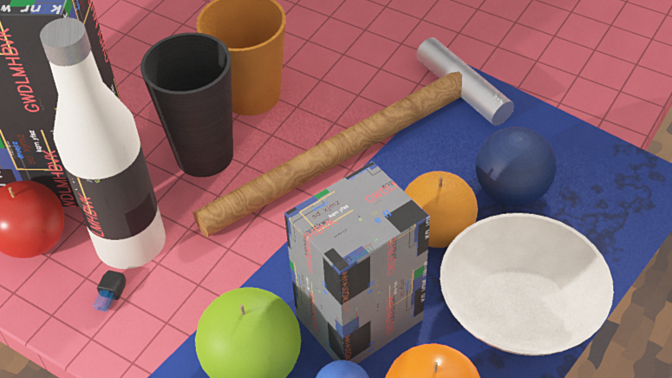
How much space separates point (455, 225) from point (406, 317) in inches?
3.36

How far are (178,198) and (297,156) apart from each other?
0.368 feet

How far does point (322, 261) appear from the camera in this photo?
64.3cm

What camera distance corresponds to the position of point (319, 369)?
2.391 ft

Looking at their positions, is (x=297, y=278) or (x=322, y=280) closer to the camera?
(x=322, y=280)

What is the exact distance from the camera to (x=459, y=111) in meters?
0.90

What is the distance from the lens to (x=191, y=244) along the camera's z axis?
0.81 m

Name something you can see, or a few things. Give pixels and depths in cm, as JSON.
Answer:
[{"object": "box", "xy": [358, 263], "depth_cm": 63.3}, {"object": "bottle", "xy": [101, 153], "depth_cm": 69.0}, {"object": "cup", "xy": [249, 29], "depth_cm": 90.3}]

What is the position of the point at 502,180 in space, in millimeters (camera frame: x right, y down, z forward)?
(135, -7, 783)

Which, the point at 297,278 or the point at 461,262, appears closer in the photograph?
the point at 297,278

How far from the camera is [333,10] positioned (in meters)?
1.00

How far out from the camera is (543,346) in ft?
2.37

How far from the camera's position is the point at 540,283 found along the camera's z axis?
76.9 cm

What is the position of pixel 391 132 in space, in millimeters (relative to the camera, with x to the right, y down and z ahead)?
(50, -51, 867)

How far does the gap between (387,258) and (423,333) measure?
118 millimetres

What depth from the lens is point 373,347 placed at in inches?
28.71

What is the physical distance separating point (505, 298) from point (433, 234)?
0.247 feet

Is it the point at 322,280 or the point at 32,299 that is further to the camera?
the point at 32,299
